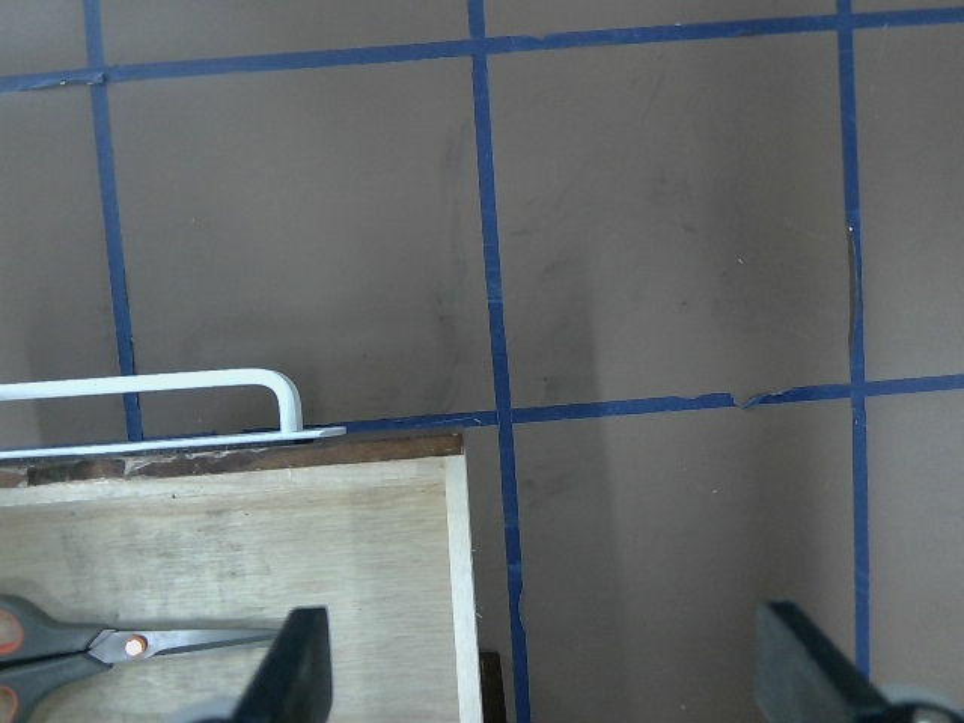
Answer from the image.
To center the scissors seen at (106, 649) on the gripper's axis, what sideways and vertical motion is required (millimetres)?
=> left by 203mm, then down by 104mm
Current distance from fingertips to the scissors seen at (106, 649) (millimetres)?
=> 291mm
